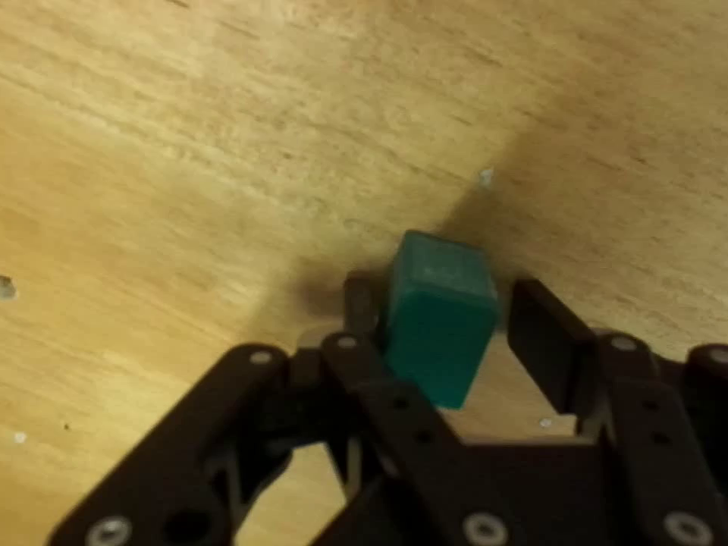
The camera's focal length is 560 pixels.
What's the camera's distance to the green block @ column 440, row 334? I'd say 14.7 centimeters.
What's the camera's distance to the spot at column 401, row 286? I'd say 14.8 centimeters.
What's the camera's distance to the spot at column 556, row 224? I'd say 16.3 centimeters.
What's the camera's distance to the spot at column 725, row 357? I'd say 12.0 centimeters.
